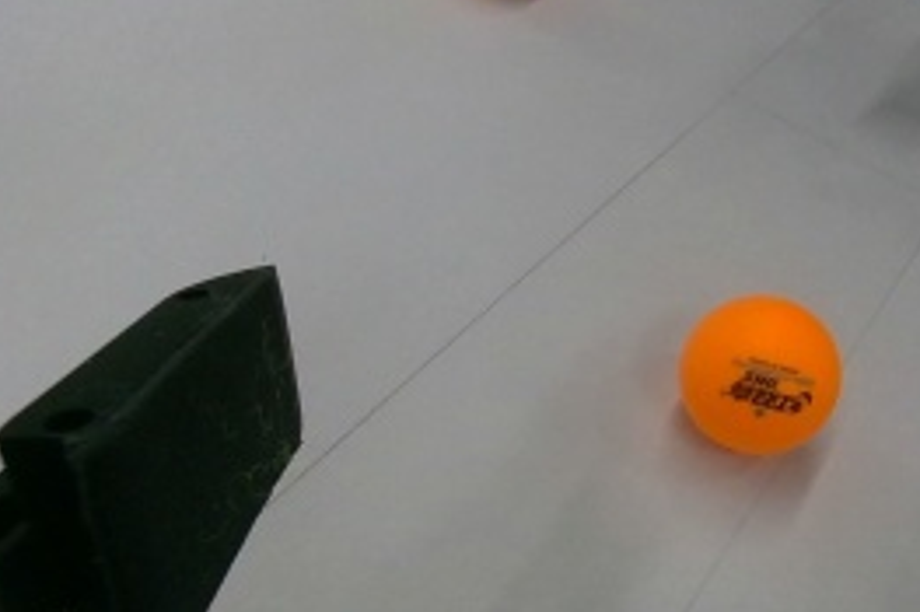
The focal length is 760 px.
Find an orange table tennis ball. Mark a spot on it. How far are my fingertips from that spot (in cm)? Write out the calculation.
Where the fingertips would meet: at (610, 338), depth ≈ 10.8 cm
Orange table tennis ball: at (760, 358), depth ≈ 17.6 cm
Forward = object depth - fingertip depth = 17.6 - 10.8 = 6.8 cm
Right of the fingertips ≈ 3.8 cm
Down from the fingertips ≈ 0.2 cm
Total distance = sqrt(forward^2 + right^2 + down^2) = sqrt(6.8^2 + 3.8^2 + 0.2^2) = 7.8 cm
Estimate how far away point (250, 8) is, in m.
0.291
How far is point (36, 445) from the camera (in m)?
0.060
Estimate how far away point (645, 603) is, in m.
0.177
